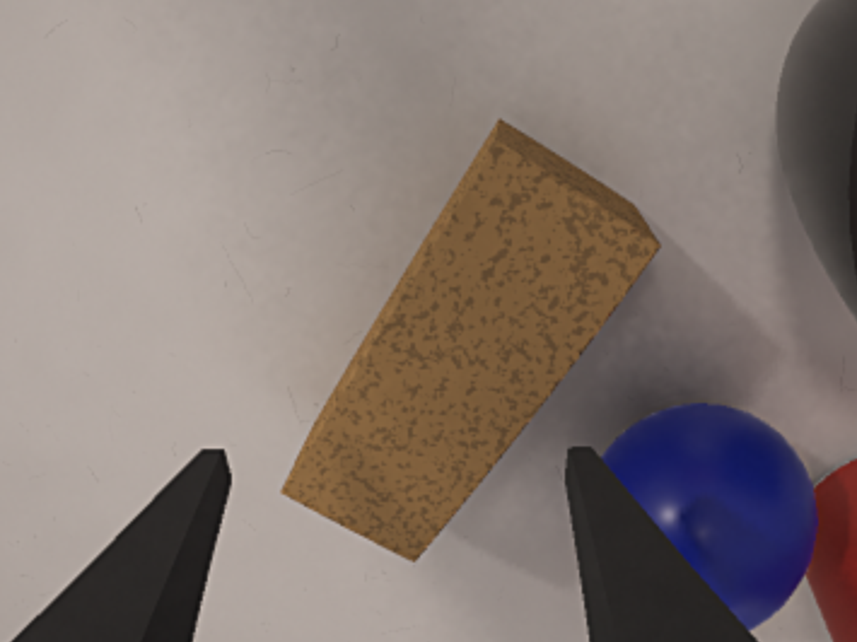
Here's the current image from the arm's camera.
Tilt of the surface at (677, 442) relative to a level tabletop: 82 degrees
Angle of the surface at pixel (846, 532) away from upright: 0 degrees
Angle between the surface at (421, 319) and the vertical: 90 degrees
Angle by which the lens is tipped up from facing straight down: 25 degrees
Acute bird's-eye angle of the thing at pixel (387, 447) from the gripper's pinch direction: 59 degrees
